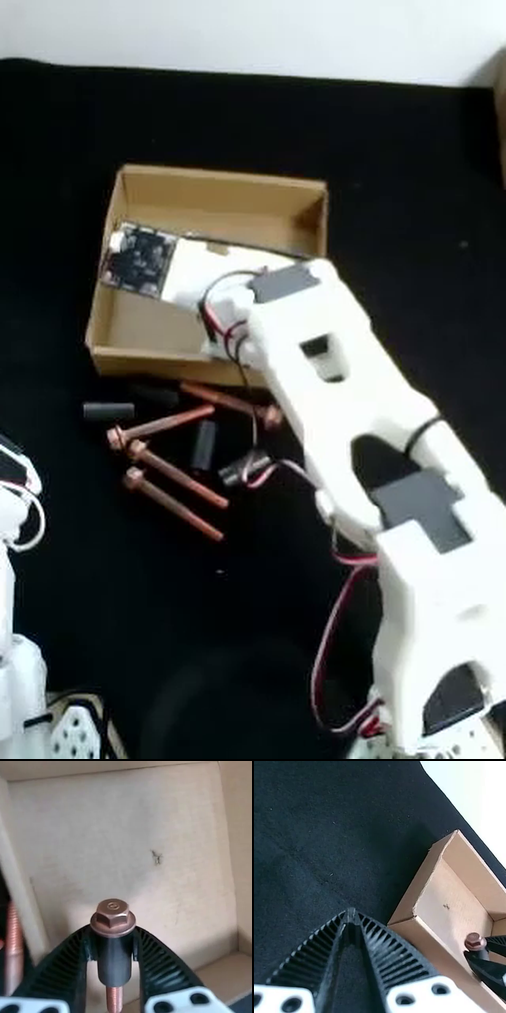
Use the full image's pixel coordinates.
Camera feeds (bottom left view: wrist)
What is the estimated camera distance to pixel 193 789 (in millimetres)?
172

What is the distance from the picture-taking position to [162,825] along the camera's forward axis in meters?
0.168

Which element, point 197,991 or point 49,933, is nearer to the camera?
point 197,991

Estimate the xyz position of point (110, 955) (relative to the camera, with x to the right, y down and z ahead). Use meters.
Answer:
(-0.007, 0.033, 0.113)

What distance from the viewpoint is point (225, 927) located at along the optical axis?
20.5cm

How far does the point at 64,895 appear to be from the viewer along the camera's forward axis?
15.0cm

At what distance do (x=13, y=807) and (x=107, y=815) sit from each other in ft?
0.176

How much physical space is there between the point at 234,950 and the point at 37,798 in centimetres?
20.0

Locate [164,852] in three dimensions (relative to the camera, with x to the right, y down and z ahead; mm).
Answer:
(28, -25, 171)

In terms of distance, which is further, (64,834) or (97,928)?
(64,834)

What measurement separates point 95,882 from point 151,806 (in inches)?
2.53

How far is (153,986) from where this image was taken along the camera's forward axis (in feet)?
0.277

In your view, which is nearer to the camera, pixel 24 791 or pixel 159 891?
pixel 24 791

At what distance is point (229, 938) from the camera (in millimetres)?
209

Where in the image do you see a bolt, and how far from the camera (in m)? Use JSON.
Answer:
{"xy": [112, 917], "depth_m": 0.106}

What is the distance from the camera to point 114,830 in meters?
0.155

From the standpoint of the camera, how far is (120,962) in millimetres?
117

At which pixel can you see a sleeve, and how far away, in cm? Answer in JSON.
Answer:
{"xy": [114, 960], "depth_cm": 11.5}

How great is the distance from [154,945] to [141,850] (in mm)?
78
